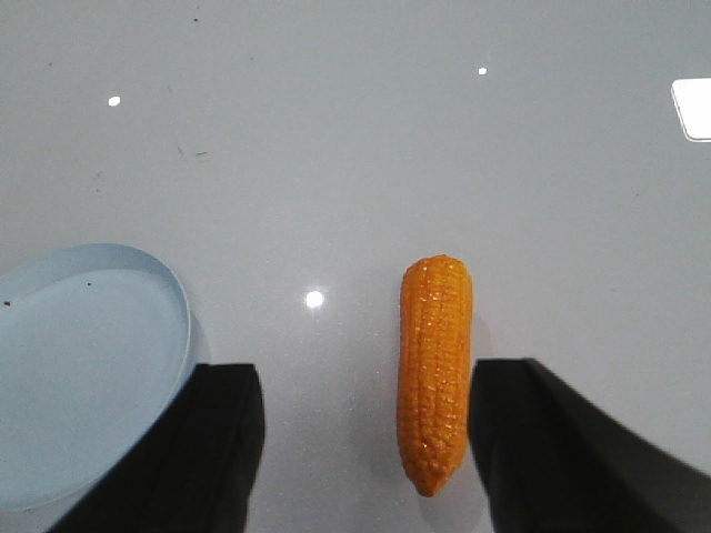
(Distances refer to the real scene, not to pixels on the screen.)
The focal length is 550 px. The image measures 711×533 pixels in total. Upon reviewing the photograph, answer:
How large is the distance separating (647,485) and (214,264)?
0.37 m

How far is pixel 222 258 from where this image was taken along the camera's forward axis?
415 mm

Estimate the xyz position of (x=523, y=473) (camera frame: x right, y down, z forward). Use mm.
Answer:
(26, 33, 82)

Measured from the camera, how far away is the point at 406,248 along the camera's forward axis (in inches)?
15.62

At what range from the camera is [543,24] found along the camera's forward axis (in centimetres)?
52.7

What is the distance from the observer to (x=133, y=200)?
1.520 ft

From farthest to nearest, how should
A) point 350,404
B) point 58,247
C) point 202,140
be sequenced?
point 202,140, point 58,247, point 350,404

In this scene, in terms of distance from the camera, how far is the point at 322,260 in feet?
1.31

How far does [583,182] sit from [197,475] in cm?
39.3

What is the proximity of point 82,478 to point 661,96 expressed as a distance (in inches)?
19.84

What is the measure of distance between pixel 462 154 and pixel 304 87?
173 millimetres

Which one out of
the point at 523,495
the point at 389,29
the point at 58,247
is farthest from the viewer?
the point at 389,29

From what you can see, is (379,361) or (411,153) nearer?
(379,361)

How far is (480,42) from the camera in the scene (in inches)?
20.64

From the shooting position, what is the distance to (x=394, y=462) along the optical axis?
312 millimetres

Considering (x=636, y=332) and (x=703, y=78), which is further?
(x=703, y=78)

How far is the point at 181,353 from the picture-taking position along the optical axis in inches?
14.54

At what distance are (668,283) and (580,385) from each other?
9.5 cm

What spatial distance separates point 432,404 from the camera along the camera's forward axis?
0.29 m

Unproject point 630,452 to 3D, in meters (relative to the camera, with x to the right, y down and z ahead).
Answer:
(0.039, 0.028, 0.077)

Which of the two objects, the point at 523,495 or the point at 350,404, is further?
the point at 350,404

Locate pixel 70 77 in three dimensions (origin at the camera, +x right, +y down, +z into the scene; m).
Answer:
(-0.297, -0.187, 0.583)

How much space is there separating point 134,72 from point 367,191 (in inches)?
12.11
